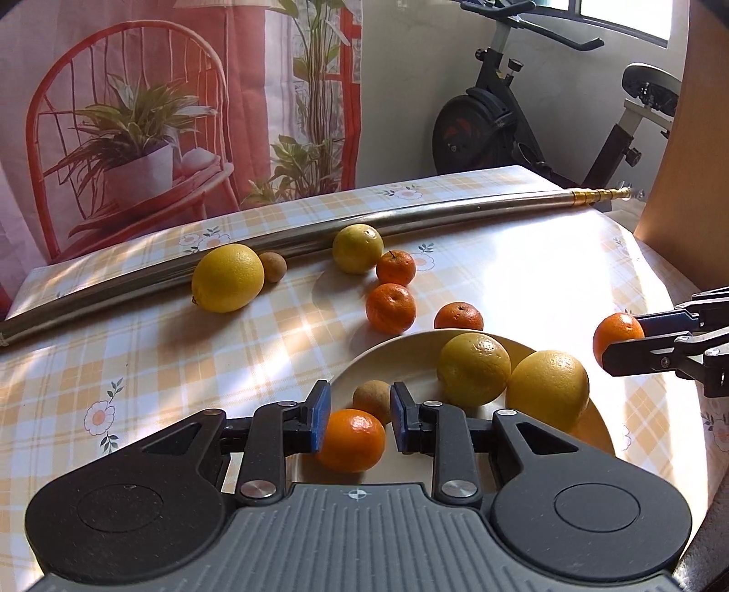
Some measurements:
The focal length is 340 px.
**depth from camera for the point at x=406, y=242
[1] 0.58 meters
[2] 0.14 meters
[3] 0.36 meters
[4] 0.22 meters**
3

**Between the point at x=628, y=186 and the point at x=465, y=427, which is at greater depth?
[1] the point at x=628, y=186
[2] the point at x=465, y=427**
1

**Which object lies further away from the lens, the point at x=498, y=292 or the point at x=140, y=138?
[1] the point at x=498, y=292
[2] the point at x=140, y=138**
2

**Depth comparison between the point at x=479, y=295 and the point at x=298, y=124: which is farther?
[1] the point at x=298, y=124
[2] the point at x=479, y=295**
1

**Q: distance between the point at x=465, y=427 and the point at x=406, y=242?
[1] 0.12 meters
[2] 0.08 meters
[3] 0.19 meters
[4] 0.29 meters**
4

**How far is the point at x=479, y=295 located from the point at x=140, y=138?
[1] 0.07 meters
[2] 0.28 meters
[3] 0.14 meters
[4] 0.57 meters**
4

